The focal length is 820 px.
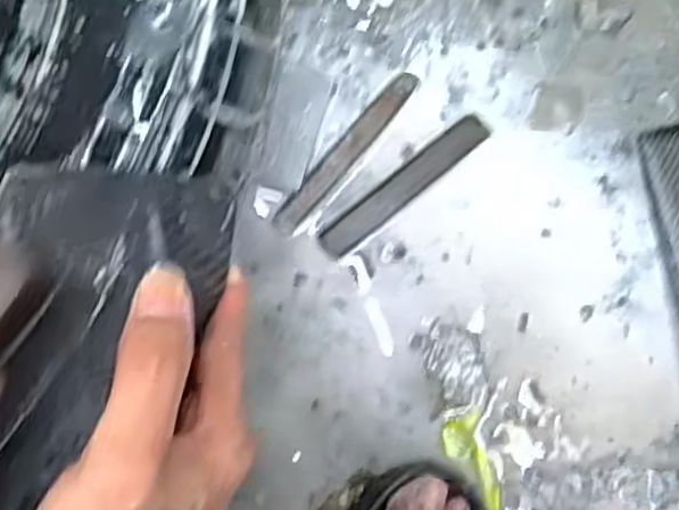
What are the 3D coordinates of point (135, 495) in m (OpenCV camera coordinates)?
(-0.061, 0.072, 0.245)

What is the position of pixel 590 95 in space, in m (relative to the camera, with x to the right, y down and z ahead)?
(0.184, -0.117, 0.598)

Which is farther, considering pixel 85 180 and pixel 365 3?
pixel 365 3

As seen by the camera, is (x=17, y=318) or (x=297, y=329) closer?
(x=17, y=318)

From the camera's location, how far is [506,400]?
573 millimetres

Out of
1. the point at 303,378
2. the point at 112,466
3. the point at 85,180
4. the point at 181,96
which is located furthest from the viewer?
the point at 303,378

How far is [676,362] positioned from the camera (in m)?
0.588

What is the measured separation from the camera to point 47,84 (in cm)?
33.2

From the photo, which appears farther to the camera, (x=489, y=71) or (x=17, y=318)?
(x=489, y=71)

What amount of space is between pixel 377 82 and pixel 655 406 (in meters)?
0.306

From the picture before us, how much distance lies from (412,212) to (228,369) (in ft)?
0.959

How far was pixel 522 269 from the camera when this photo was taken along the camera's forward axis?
582 mm

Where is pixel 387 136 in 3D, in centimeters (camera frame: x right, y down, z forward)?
(3.3, -8.3, 57.4)

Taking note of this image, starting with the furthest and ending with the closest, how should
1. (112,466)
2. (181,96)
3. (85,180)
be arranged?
(181,96) → (85,180) → (112,466)

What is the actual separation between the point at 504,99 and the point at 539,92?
0.027m

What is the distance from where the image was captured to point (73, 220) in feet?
0.958

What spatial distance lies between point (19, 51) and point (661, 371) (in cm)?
47.3

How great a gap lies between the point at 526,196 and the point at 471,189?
4.1cm

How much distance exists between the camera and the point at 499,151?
23.09 inches

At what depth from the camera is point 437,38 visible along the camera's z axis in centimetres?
58.1

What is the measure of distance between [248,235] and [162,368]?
1.011ft

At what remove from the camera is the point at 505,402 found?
0.573m

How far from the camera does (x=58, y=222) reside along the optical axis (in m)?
0.290
